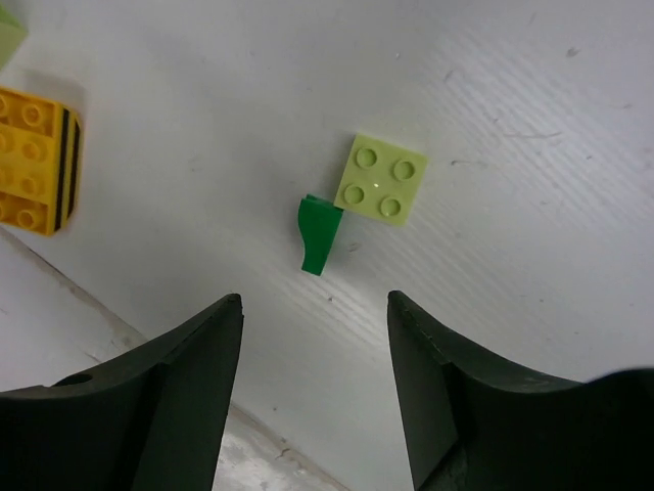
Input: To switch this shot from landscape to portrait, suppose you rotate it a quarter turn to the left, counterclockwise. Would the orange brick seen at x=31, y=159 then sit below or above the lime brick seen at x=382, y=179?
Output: below
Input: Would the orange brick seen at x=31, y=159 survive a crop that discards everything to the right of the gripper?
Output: yes
